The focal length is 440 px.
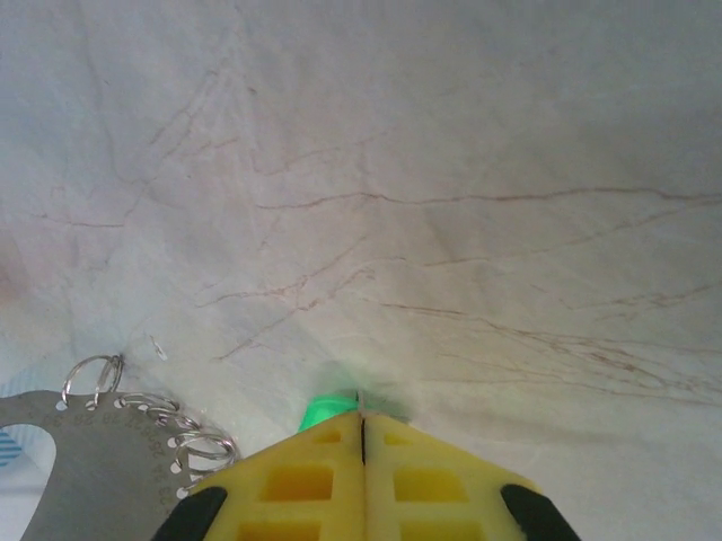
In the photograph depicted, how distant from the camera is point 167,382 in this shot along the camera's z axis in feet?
0.571

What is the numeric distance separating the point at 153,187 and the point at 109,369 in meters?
0.122

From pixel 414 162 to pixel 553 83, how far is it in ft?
0.075

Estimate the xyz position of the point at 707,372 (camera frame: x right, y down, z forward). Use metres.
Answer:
(0.052, 0.015, 0.064)

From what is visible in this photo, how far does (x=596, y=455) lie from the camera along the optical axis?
3.27 inches

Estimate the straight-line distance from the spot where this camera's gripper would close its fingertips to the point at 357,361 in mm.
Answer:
19

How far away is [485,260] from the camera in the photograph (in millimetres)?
73

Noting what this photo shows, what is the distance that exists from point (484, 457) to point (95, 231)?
130 millimetres

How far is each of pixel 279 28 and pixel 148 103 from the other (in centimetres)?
4.1

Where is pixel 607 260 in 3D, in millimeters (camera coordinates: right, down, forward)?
(36, -2, 63)

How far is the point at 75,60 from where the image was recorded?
100mm

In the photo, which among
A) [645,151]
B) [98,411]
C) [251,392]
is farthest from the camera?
[98,411]

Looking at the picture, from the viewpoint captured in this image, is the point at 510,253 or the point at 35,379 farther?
the point at 35,379

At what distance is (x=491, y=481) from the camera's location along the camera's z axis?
0.065m

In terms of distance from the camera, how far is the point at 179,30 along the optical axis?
0.265 feet

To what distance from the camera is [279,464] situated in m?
0.071

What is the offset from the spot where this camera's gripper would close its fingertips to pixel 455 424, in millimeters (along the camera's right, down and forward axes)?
(21, -1, 6)

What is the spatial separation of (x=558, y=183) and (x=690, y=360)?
1.30 inches

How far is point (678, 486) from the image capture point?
7.7 centimetres

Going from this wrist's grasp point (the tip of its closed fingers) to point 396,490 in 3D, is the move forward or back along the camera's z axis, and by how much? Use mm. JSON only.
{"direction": "back", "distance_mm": 22}

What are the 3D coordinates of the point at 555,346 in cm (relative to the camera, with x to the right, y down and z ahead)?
(3.4, 1.3, 7.5)

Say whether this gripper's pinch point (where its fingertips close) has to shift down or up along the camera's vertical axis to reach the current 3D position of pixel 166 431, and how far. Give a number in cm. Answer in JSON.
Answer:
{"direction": "down", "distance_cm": 2.6}

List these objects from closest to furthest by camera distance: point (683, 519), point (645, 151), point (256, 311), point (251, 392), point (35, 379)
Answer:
1. point (645, 151)
2. point (683, 519)
3. point (256, 311)
4. point (251, 392)
5. point (35, 379)

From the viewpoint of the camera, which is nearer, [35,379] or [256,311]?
[256,311]

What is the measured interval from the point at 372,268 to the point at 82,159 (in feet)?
0.294

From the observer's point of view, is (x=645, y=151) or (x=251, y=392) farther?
(x=251, y=392)

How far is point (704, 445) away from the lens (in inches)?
2.78
